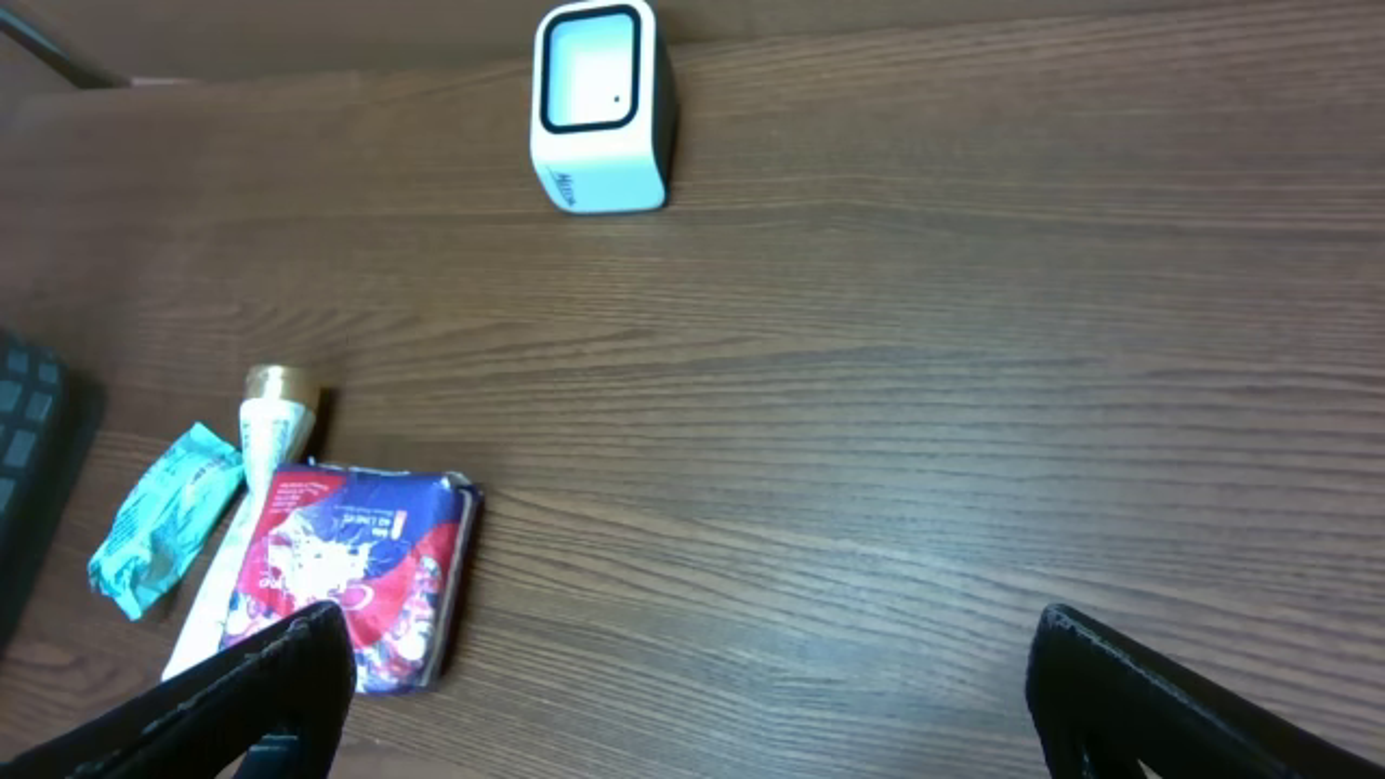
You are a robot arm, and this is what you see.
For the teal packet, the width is 64 millimeters.
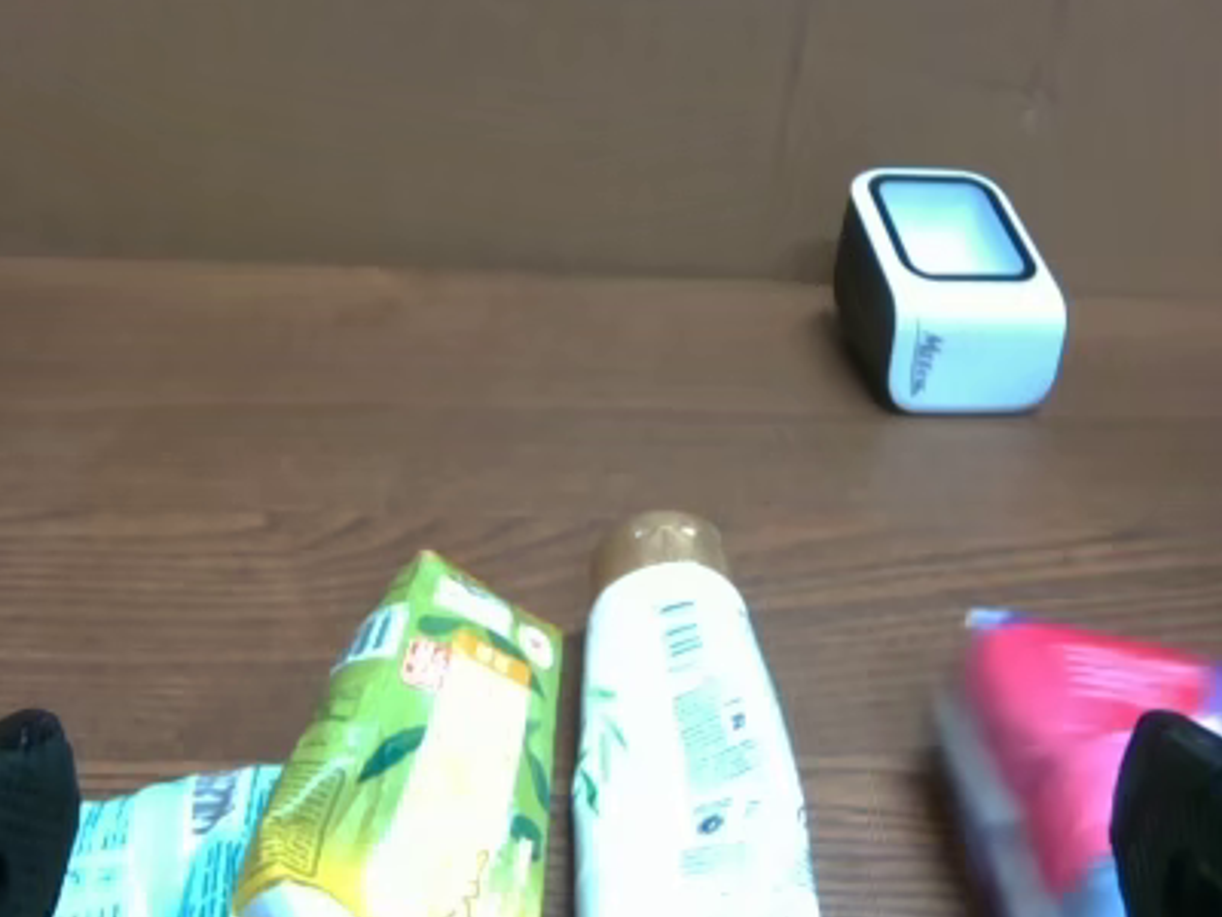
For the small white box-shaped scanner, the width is 110 millimeters.
